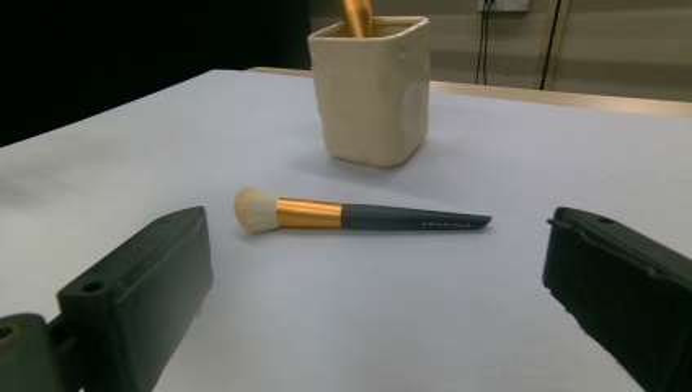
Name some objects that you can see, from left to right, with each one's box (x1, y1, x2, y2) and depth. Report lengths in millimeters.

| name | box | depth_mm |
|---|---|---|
| makeup brush | [233, 188, 491, 234] | 246 |
| beige ceramic cup | [308, 16, 429, 167] | 266 |

